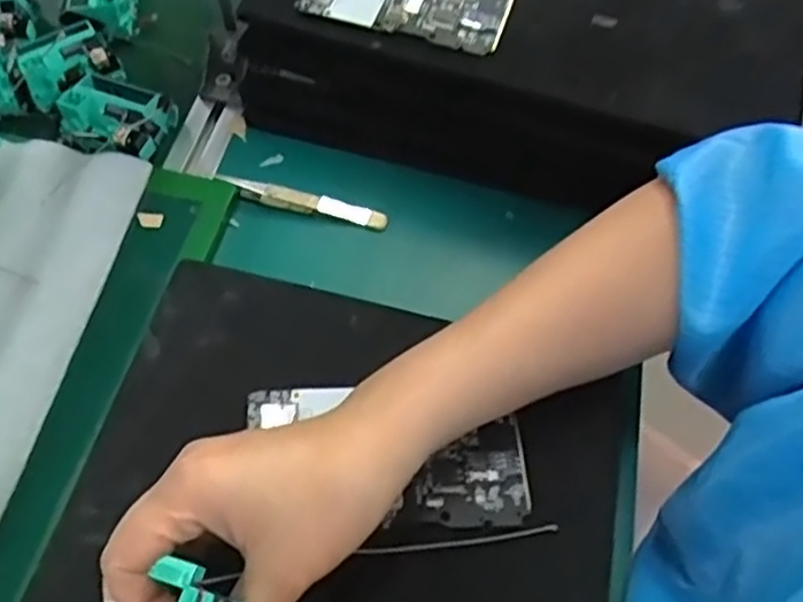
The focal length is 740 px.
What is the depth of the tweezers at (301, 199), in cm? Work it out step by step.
Opposite edges: (215, 178), (386, 217)
Physical size across the view ~ 12.0 cm
Size in the image = sqrt((386 - 215)**2 + (217 - 178)**2) = 175 px
Depth = focal length * physical size / size in the image = 740 * 12.0 / 175 = 50.7 cm
